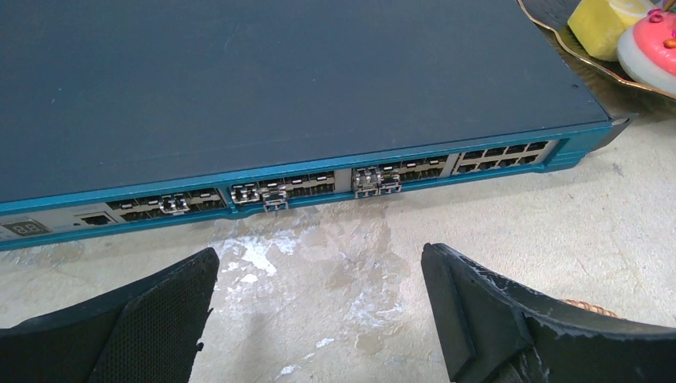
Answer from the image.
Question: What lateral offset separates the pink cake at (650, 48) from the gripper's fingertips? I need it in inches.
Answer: 8.4in to the right

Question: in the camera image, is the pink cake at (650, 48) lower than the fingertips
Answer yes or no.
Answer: No

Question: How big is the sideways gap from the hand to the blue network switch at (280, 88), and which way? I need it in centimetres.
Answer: 3.1cm to the left

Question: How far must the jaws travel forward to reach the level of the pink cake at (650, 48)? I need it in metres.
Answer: 0.144m

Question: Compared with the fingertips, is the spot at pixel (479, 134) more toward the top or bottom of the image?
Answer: Top

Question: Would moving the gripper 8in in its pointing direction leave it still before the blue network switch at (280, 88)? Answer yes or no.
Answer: No

